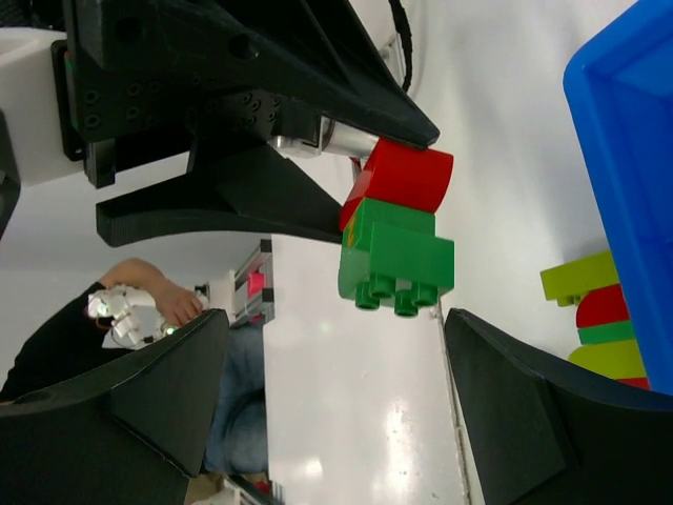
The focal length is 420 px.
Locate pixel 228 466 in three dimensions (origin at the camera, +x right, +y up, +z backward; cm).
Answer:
(-29.0, -52.5, -103.1)

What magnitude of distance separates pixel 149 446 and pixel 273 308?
0.78 meters

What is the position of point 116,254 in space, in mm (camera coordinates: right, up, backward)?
(-901, 14, -1625)

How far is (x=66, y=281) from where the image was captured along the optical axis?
1734 millimetres

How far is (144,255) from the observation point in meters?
1.64

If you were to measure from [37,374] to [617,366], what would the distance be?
4.023ft

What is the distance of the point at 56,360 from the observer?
103.8 centimetres

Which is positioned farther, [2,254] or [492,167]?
[2,254]

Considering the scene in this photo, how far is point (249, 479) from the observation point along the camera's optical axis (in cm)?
102.8

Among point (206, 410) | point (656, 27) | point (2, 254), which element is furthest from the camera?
point (2, 254)

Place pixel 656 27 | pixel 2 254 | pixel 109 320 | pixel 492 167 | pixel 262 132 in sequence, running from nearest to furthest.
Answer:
pixel 656 27, pixel 262 132, pixel 492 167, pixel 109 320, pixel 2 254

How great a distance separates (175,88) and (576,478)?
0.17 meters

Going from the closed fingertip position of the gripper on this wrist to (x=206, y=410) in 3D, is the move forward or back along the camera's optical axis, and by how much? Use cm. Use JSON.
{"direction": "back", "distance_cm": 2.6}

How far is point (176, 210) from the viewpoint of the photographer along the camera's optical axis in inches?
7.14

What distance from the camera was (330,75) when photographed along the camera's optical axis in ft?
0.50

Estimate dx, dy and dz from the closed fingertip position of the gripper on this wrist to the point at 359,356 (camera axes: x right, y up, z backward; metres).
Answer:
(0.022, -0.103, -0.374)

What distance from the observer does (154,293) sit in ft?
3.41

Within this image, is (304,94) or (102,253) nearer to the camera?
(304,94)

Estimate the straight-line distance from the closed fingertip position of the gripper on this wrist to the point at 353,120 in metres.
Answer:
0.07

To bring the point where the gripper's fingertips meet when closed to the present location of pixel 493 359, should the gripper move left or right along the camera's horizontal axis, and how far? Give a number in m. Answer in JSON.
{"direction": "right", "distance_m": 0.041}

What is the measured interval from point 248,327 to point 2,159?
100.4 centimetres

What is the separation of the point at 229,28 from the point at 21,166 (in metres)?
0.10

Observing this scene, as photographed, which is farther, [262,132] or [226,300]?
[226,300]

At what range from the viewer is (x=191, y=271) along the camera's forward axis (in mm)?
1776

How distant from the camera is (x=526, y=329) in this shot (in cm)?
30.5

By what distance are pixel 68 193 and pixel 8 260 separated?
53.6 cm

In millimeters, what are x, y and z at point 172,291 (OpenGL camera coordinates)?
(-434, -87, -1045)
